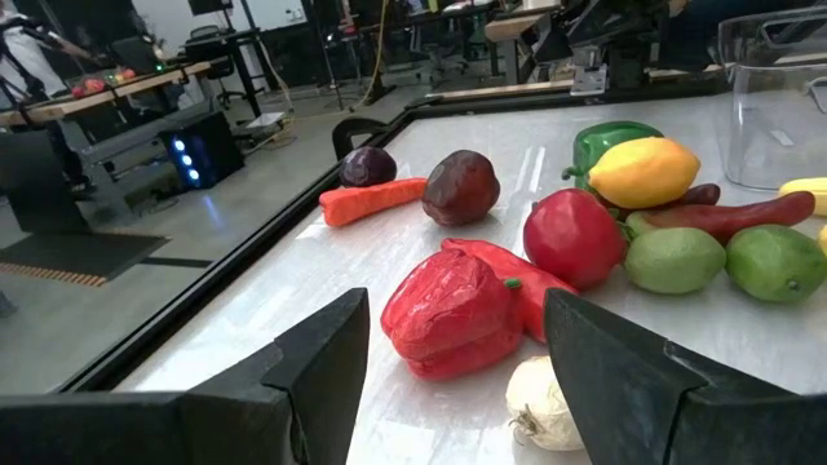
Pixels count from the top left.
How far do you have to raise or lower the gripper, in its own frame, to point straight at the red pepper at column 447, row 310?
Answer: Down by 63 mm.
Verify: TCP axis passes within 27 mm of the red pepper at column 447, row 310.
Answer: No.
